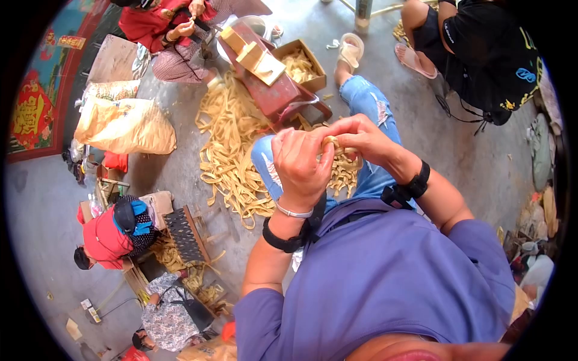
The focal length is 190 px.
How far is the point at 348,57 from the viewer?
2.153ft

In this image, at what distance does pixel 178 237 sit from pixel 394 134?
1.088m

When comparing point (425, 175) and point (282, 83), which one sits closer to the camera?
point (425, 175)

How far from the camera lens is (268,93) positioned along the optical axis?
1.571 feet

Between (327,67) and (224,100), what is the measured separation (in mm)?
574

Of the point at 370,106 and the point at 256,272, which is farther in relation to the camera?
the point at 370,106

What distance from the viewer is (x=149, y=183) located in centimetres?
140.6

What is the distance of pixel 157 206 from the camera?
1.012 meters

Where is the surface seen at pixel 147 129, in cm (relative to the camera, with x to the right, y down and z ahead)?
(-96.2, -32.9, 97.8)

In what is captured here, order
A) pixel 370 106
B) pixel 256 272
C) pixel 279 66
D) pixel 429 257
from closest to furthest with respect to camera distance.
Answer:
pixel 429 257, pixel 256 272, pixel 370 106, pixel 279 66

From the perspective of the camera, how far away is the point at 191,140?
114.7 centimetres

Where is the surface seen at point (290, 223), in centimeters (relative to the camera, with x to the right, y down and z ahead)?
(0.6, 7.0, 27.5)

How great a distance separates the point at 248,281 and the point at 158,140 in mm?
1226

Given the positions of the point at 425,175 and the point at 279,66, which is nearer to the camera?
the point at 425,175

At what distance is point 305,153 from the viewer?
0.223 meters

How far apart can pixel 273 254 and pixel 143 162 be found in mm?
1761

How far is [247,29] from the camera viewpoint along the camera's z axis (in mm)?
465

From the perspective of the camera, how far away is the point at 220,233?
3.844 feet

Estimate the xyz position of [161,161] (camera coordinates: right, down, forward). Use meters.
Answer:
(-1.038, -0.134, 1.276)

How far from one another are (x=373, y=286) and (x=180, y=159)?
4.531ft

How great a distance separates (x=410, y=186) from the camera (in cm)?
26.6

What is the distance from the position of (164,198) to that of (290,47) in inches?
48.48

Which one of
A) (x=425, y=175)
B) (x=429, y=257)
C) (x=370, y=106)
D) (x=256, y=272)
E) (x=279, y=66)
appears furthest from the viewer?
(x=279, y=66)
